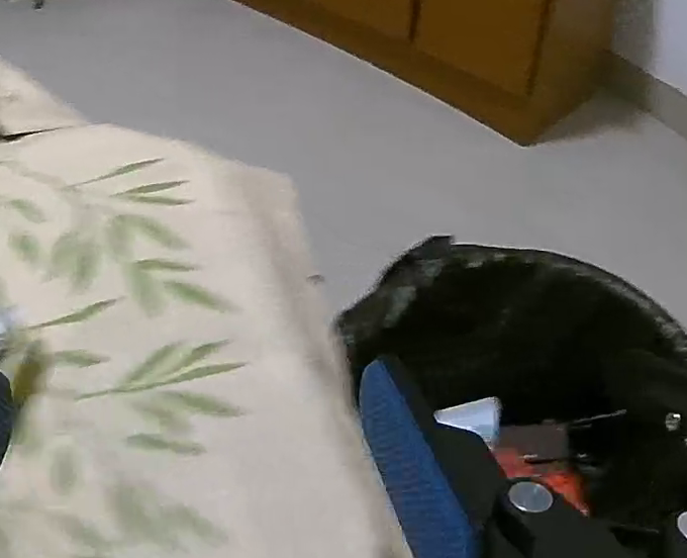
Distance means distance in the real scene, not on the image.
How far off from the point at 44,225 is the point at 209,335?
0.282ft

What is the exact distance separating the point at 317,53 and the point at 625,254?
0.978 meters

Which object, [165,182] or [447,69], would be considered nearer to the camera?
[165,182]

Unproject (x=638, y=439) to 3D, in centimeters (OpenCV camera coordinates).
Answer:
(20.2, 10.7, 37.3)

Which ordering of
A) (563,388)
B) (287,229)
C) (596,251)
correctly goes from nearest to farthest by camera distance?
(287,229) < (563,388) < (596,251)

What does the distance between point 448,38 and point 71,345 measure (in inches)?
54.00

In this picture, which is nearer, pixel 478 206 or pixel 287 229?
pixel 287 229

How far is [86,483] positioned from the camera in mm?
154

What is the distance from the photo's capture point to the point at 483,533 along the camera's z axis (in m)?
0.079

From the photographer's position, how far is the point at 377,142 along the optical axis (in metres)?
1.359

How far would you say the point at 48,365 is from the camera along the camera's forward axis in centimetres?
17.8

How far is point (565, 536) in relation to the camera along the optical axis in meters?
0.077

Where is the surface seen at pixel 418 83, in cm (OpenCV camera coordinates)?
(20.6, -48.7, 152.6)

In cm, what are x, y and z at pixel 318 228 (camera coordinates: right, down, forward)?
(-4.5, -9.2, 114.3)

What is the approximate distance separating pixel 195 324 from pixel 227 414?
0.116ft

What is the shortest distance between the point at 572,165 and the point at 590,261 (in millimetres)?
317

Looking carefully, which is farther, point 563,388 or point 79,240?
point 563,388

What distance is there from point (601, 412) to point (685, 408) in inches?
10.70

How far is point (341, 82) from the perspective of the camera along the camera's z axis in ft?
5.017

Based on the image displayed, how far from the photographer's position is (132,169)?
9.91 inches

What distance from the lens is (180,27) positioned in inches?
66.97

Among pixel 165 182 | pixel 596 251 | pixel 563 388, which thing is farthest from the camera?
pixel 596 251

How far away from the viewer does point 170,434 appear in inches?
6.61
